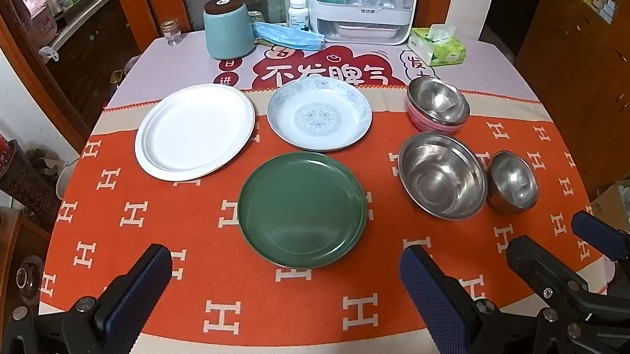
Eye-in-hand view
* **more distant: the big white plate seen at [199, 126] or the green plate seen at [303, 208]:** the big white plate
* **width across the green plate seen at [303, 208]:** 7.0 inches
